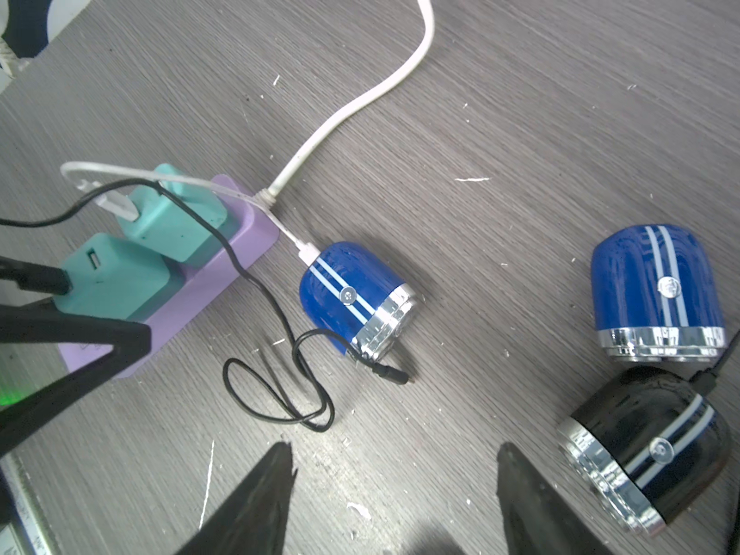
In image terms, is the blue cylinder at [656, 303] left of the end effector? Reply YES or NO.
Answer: NO
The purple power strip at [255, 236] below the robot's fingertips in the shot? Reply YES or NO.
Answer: NO
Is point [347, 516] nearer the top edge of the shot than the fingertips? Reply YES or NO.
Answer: NO
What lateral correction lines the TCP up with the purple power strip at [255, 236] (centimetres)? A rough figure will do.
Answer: 10 cm left
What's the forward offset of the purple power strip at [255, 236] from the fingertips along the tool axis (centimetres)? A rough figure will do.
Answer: 14 cm
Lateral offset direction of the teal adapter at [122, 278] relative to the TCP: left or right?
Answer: left
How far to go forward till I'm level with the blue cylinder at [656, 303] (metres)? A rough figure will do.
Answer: 0.07 m
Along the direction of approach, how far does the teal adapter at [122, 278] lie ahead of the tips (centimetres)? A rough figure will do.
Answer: 8 cm
